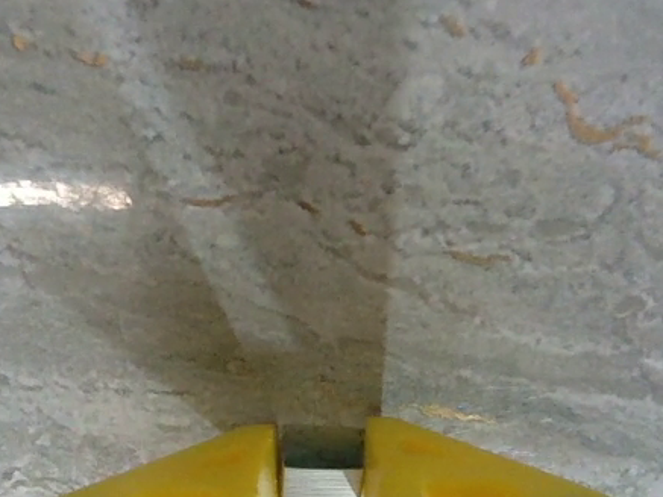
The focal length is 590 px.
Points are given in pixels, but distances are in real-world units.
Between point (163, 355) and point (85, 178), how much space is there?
0.028 m

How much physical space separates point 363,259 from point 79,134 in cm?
3.8

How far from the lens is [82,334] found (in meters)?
0.082

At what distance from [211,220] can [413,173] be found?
2.6 cm

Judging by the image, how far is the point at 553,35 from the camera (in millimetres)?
64

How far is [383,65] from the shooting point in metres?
0.065

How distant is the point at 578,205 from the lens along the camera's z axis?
7.4 centimetres

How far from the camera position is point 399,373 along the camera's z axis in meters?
0.087

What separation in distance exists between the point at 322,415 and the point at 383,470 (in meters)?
0.018

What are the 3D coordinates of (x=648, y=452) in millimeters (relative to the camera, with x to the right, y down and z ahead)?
(51, 33, 98)

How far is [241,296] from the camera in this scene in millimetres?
80

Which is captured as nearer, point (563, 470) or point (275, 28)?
point (275, 28)

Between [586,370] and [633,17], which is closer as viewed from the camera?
[633,17]

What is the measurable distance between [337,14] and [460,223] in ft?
0.098

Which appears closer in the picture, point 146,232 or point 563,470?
point 146,232

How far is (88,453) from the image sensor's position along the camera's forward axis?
94 millimetres

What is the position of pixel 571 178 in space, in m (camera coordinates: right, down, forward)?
(0.029, -0.009, 0.073)

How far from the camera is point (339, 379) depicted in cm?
8.8

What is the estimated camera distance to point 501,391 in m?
0.090

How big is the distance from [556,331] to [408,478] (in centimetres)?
3.0

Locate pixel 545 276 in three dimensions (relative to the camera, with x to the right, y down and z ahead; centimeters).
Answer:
(2.8, 0.4, 8.0)
